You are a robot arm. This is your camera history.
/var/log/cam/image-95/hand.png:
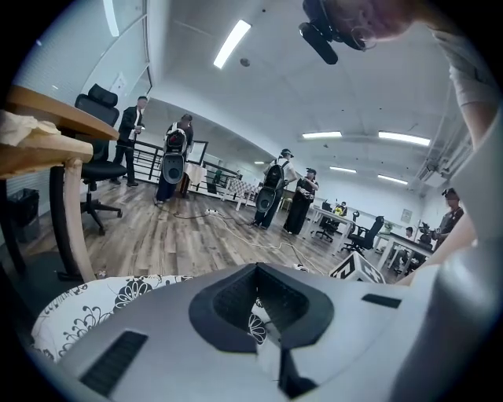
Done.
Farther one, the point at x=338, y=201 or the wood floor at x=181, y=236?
point at x=338, y=201

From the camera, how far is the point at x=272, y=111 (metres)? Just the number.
3.55

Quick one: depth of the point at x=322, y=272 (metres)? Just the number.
1.21

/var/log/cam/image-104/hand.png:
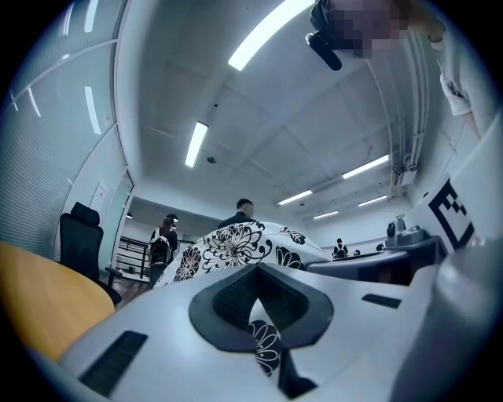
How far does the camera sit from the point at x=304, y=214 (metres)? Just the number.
5.90

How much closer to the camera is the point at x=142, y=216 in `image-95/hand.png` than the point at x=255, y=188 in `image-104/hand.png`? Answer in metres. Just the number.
3.48

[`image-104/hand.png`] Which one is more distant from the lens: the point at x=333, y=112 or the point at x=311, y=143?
point at x=311, y=143

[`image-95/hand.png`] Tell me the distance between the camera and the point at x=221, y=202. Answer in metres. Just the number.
3.13

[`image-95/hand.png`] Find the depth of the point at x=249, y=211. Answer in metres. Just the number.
3.23

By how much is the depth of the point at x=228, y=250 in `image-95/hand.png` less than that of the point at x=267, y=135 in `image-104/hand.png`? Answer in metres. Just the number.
1.51

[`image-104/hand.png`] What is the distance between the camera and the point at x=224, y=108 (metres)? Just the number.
2.06

